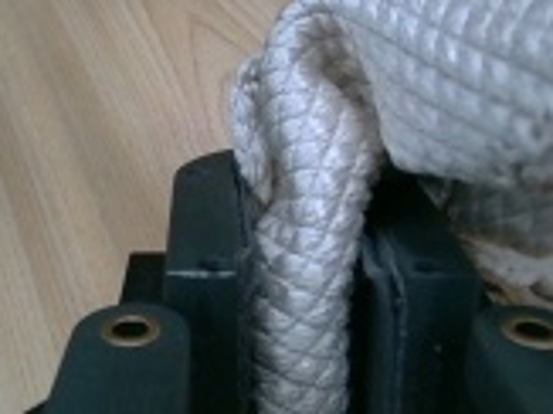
**Question:** Guess how far the cloth at pixel (422, 151) is from the lens. (in cm)
**Answer:** 7.8 centimeters

**Question:** Give the depth of the surface at (1, 354) relative to the camera. (in cm)
**Answer:** 17.5 centimeters

**Question:** Quick one: the surface at (201, 324) nearer the lens than the surface at (262, 8)?
**Answer:** Yes

**Question:** Compute the norm of the vector from the surface at (262, 8) to the cloth at pixel (422, 151). (in cm)
**Answer:** 17.7 centimeters

**Question:** Is the surface at (8, 178) set back farther from the camera than the surface at (432, 15)?
**Answer:** Yes

**Question:** How much distance separates the camera from the surface at (188, 83), in cm?
**Answer:** 22.5 centimeters

**Question:** Give me the range from the camera to the surface at (96, 113). (in cm)
**Answer:** 22.0 centimeters

